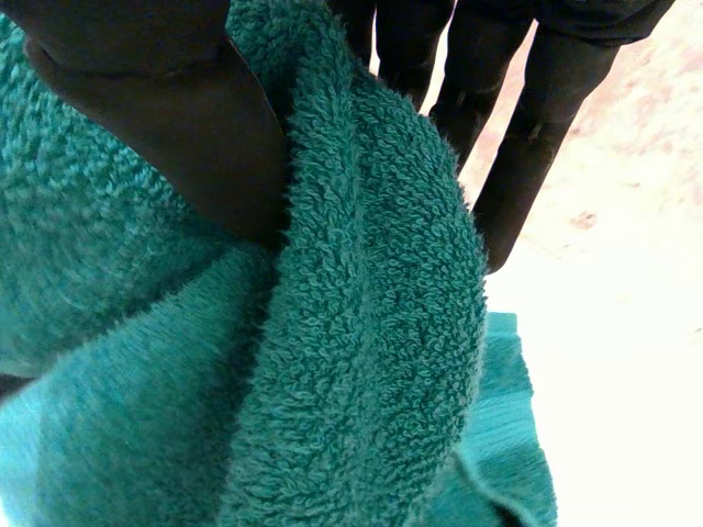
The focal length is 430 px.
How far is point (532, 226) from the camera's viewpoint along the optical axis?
649 millimetres
